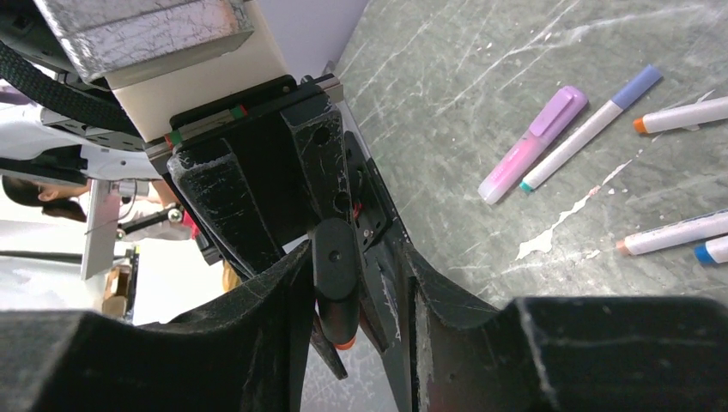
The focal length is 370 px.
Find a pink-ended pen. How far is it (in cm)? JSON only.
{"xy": [567, 102], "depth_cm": 28.8}
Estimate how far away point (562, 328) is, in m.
0.033
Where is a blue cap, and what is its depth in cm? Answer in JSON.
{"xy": [643, 81], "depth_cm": 25.4}
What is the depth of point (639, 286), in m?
0.245
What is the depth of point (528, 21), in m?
0.349
